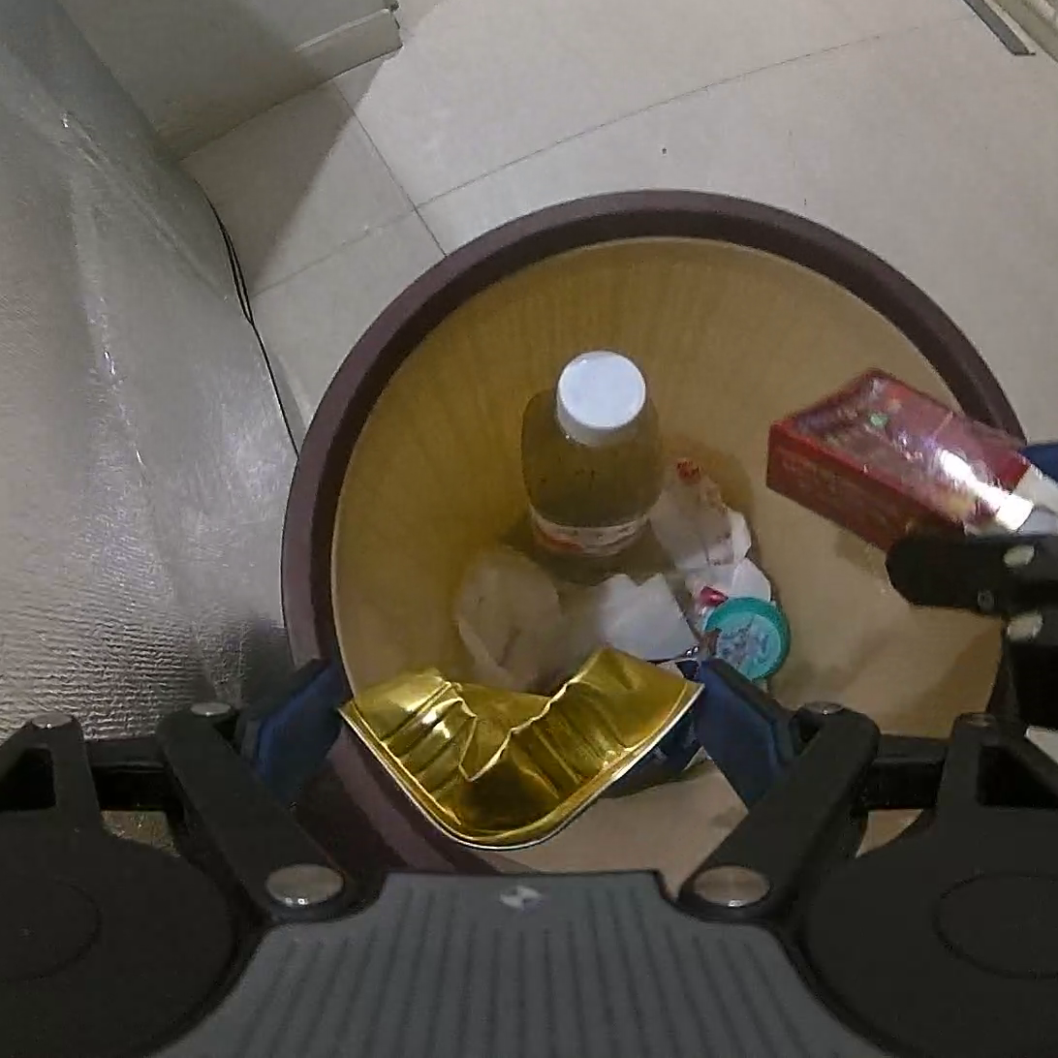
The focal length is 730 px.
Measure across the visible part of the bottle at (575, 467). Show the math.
Physical size ≈ 5.7 cm
Edge pixels: (523, 474), (661, 458)
Apparent size = √((661 - 523)² + (474 - 458)²) = 139 px
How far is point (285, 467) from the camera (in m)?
0.63
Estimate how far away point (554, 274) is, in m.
0.24
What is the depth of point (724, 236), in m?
0.24
